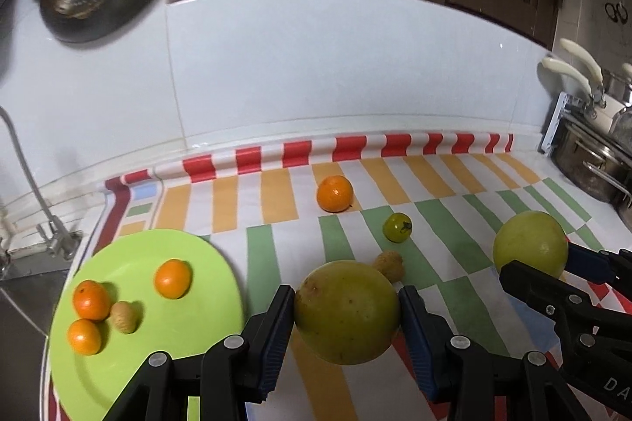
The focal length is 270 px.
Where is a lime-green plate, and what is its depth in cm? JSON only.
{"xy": [183, 327], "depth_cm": 17.5}
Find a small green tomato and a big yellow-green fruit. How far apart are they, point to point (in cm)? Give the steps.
Small green tomato: at (398, 224), depth ≈ 25.4 cm
Big yellow-green fruit: at (345, 305), depth ≈ 9.7 cm
Gap across the image ≈ 5.9 cm
Depth gap = 25.4 - 9.7 = 15.7 cm
Straight-line distance = sqrt(gap across the image^2 + depth gap^2) = sqrt(5.9^2 + 15.7^2) = 16.8 cm
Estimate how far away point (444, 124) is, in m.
0.408
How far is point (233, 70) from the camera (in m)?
0.268
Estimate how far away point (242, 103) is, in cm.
30.1
